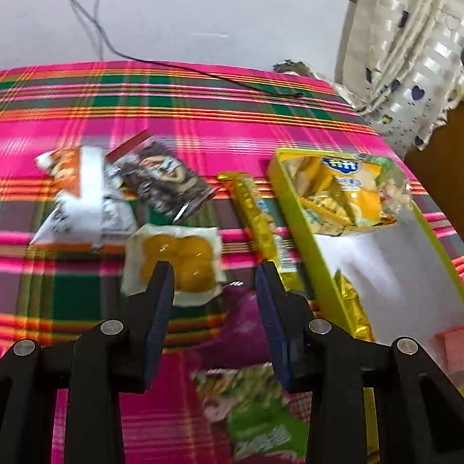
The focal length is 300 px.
Operator: Right or left: which direction should I push the white-orange bag located at (81, 199) to close its gap with the photo's centre line?
Robot: right
Operator: If this image were projected onto a thin translucent screen, which side of the long yellow bar would the dark biscuit pack seem to be on, left or right, to someone standing beside the projector?
Robot: left
